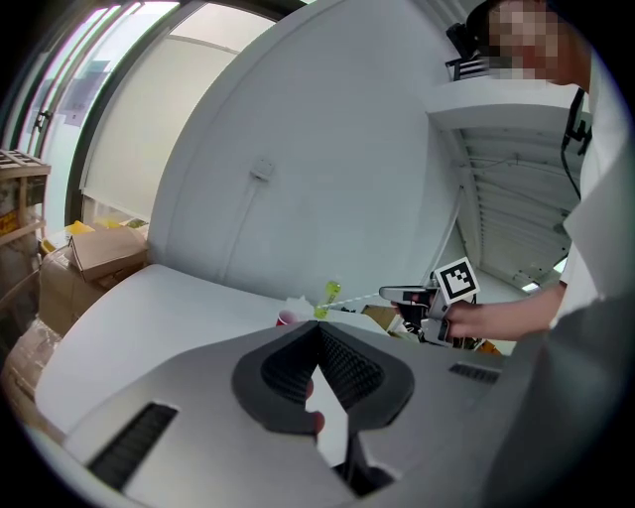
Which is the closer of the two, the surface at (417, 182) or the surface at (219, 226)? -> The surface at (219, 226)
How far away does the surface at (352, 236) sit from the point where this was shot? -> 0.861 m
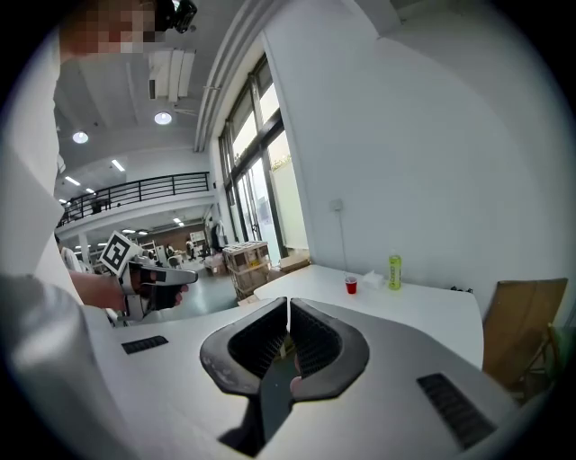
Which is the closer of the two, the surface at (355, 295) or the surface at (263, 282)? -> The surface at (355, 295)
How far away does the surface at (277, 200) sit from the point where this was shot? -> 2.199 m
